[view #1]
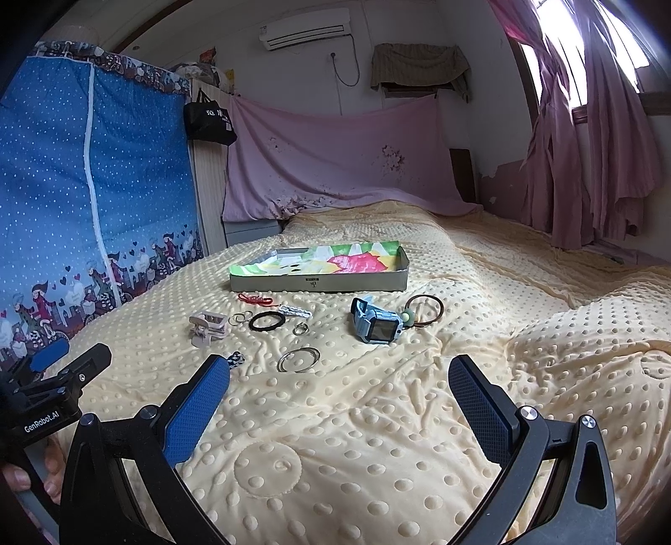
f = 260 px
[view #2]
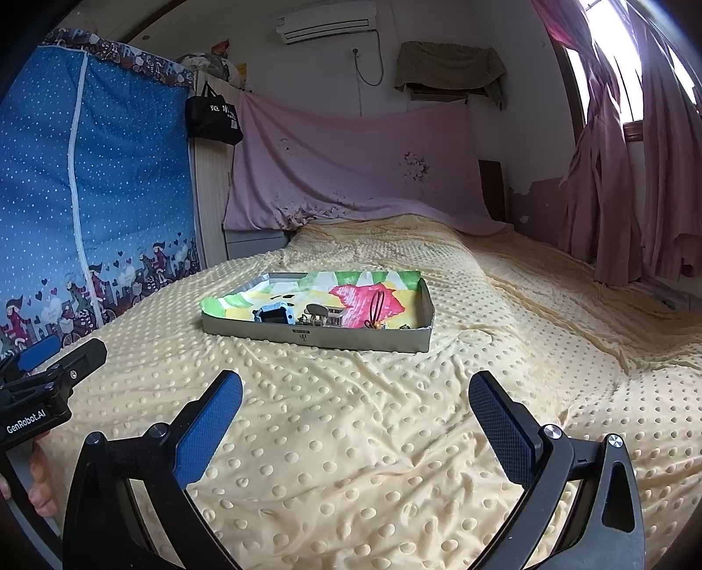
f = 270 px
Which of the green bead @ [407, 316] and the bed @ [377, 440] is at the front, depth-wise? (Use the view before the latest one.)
The bed
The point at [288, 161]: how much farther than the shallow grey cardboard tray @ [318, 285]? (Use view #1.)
1.295m
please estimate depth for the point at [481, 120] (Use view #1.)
1.379m
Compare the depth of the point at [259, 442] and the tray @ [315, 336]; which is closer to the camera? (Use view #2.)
The point at [259, 442]
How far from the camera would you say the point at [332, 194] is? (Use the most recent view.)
1.568m
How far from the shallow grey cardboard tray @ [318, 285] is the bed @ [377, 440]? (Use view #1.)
0.314m
